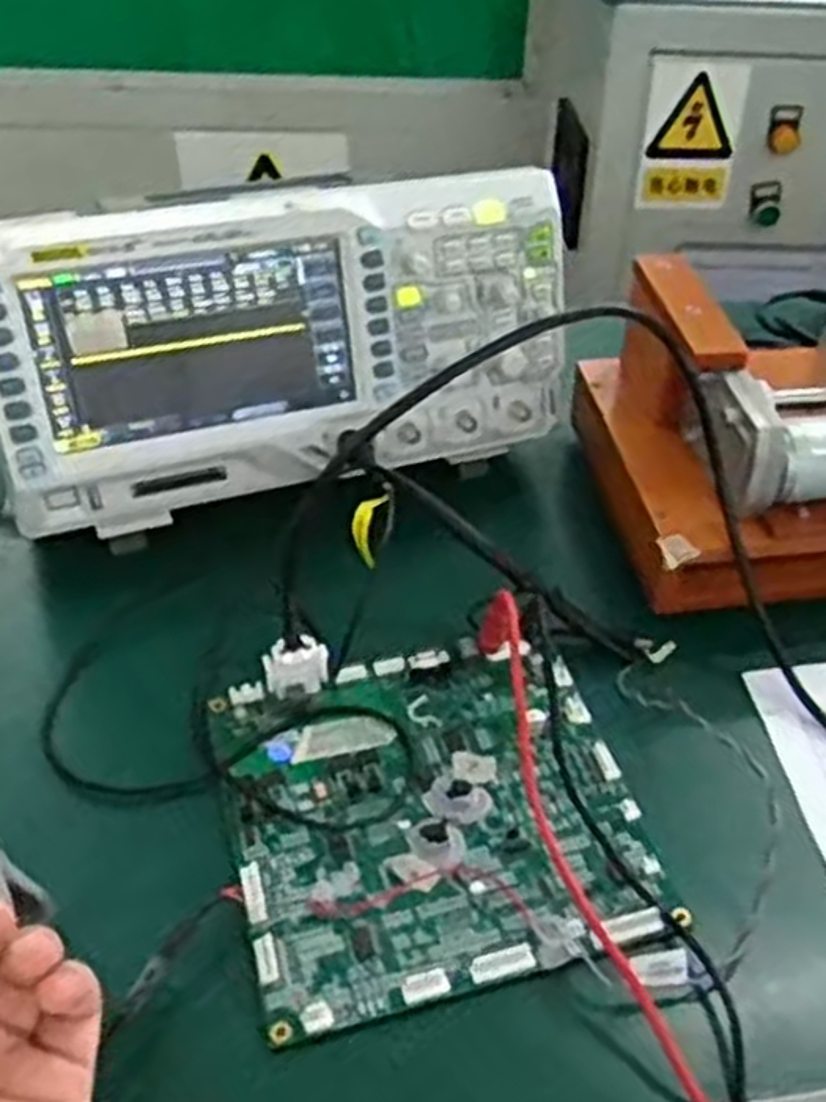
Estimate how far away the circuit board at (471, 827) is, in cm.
51.6
